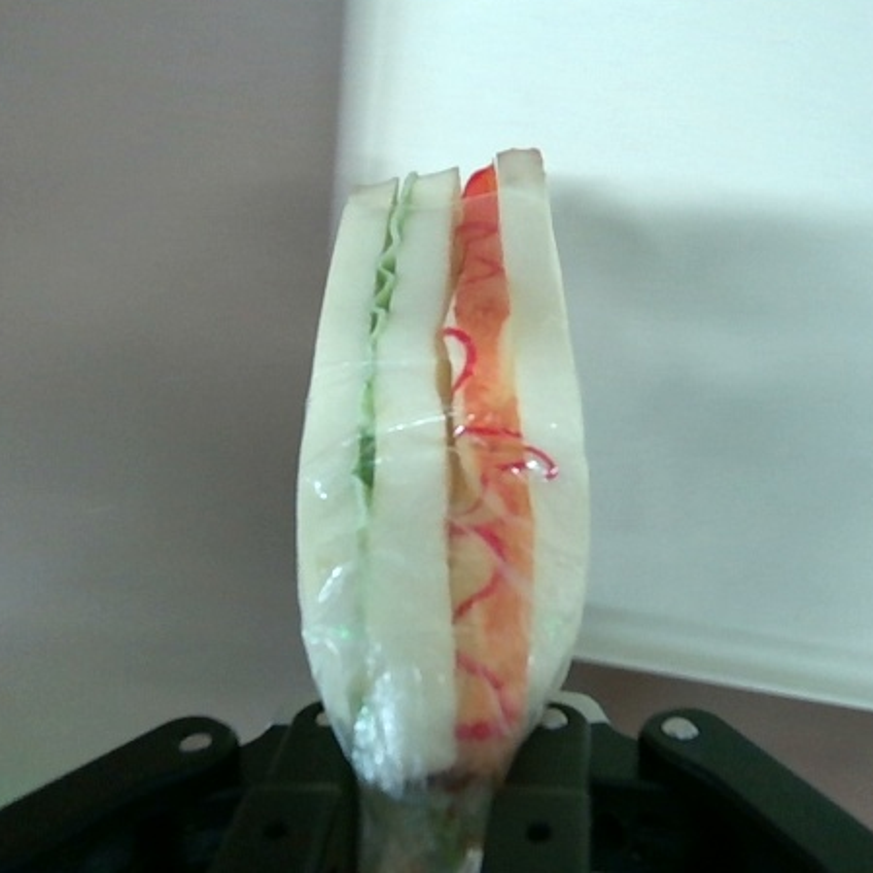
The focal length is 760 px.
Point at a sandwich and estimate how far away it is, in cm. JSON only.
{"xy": [444, 490], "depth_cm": 11.3}
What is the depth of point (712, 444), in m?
0.261
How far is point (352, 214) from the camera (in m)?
0.149
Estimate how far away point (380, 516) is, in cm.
11.2
